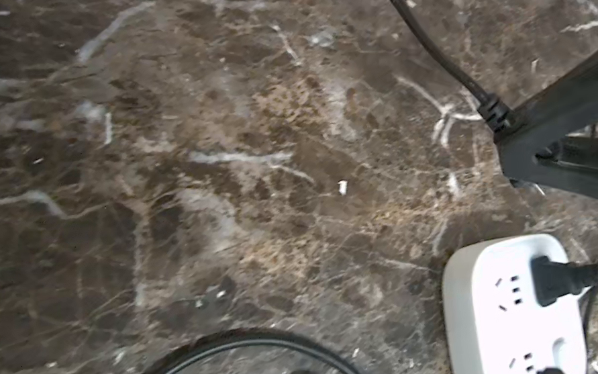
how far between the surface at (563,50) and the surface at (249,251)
335 millimeters
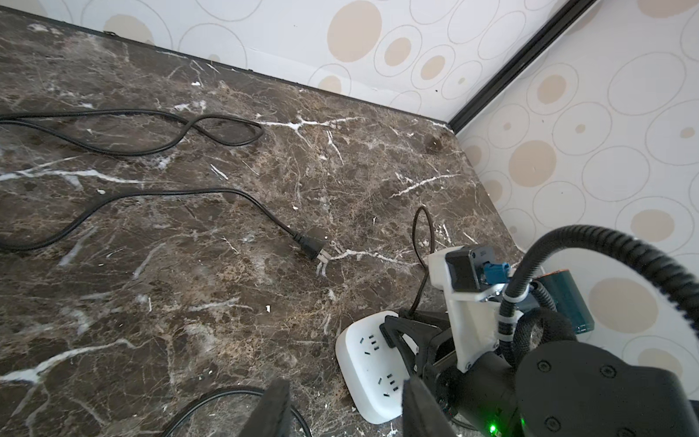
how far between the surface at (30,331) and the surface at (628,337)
895 millimeters
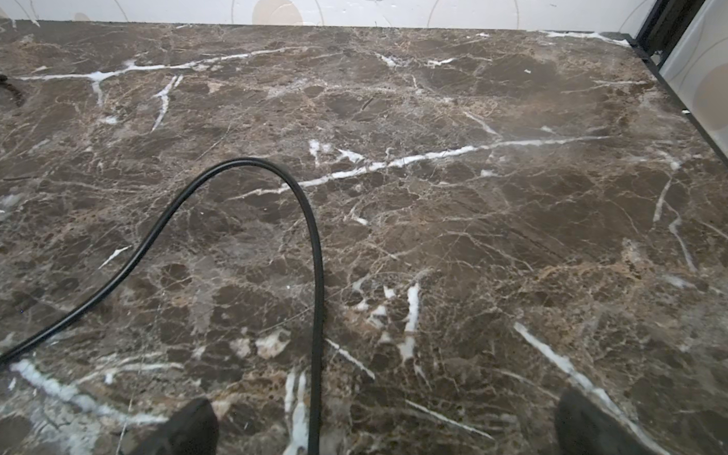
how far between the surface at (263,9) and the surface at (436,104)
245 millimeters
